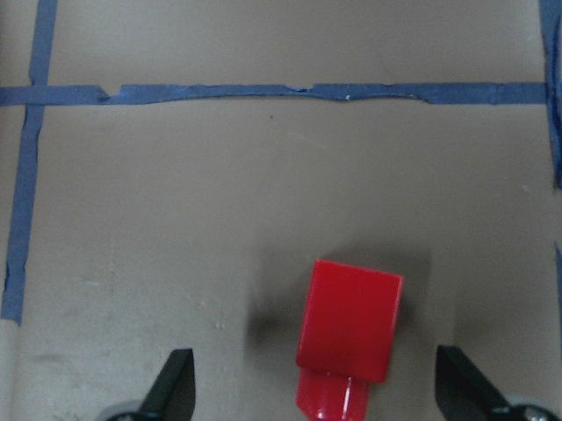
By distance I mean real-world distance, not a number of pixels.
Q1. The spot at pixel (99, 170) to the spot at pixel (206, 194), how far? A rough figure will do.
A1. 5 centimeters.

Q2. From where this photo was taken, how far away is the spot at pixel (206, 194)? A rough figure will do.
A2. 18 centimeters.

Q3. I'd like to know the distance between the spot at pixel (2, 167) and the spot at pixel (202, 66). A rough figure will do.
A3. 11 centimeters.

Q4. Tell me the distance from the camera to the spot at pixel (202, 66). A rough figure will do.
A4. 19 centimeters.

